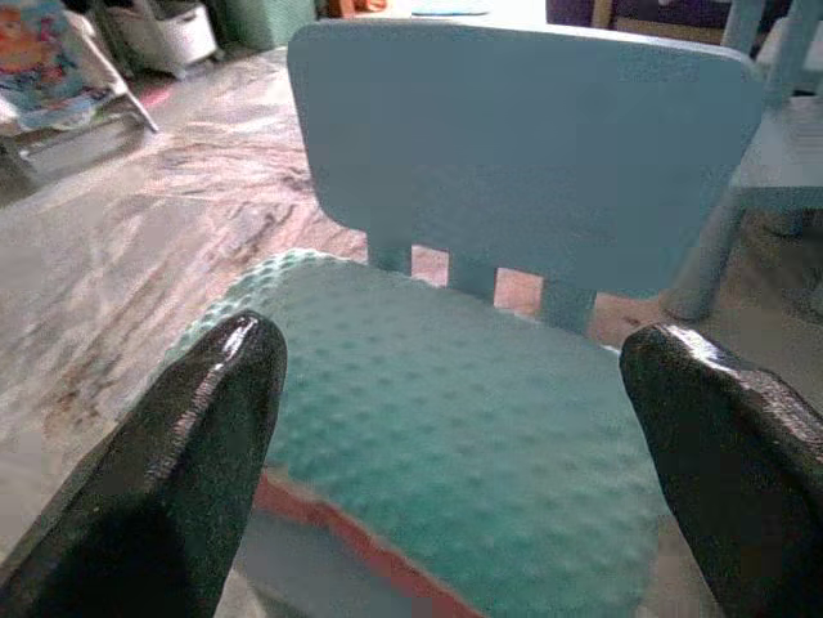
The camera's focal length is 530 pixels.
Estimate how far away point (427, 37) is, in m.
0.41
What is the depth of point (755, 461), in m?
0.07
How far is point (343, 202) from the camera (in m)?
0.54
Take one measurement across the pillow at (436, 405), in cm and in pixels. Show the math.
True span ≈ 42.0 cm
Opposite edges: (246, 272), (651, 555)
Span in the image = √((651 - 246)² + (555 - 272)²) = 494 px
